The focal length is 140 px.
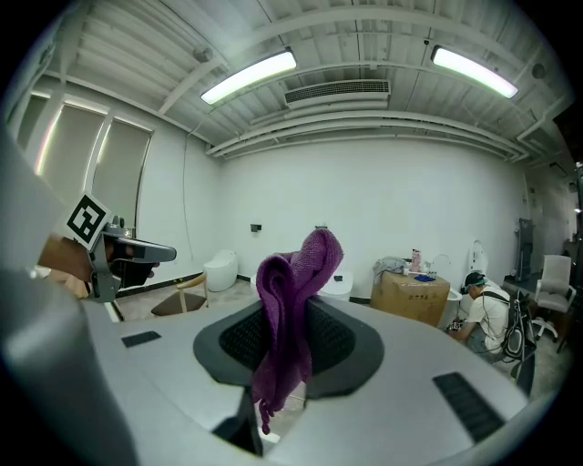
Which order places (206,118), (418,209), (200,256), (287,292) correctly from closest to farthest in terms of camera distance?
(287,292)
(418,209)
(206,118)
(200,256)

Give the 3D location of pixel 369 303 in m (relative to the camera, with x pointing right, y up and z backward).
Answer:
(1.118, -1.075, -1.742)

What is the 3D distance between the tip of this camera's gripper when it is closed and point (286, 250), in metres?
2.119

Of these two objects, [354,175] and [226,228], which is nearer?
[354,175]

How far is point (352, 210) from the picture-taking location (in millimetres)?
1834

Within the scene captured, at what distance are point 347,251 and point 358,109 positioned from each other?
1.921 metres

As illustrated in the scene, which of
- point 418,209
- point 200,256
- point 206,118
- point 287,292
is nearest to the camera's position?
point 287,292

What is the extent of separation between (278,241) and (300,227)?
0.448 m

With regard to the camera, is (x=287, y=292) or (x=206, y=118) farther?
(x=206, y=118)

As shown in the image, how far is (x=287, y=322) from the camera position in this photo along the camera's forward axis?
0.086 metres

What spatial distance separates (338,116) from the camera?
4.639 feet

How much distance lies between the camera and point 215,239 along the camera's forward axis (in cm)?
271.8

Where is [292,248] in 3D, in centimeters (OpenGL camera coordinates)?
(-1.0, -28.9, -216.7)

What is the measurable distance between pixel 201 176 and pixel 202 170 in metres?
0.117

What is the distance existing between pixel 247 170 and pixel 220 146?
67.7cm

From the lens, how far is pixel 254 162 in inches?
94.59

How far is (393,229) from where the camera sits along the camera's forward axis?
1.631 meters

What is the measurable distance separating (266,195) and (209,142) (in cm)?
157.6

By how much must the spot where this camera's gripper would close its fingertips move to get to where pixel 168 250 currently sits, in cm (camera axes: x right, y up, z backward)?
(-21.7, 1.7, -8.8)

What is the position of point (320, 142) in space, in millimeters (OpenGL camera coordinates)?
(430, 1426, -1976)

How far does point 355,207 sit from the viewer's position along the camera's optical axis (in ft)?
5.967

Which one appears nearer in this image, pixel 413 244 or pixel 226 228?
pixel 413 244

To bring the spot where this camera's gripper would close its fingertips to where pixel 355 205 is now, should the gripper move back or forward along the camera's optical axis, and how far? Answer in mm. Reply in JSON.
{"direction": "forward", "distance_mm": 1712}

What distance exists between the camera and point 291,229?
7.100 ft

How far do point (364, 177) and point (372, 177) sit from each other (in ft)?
0.342

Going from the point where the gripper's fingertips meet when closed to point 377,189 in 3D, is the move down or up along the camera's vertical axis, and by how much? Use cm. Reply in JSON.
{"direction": "up", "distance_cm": 62.4}

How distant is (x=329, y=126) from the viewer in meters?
1.613
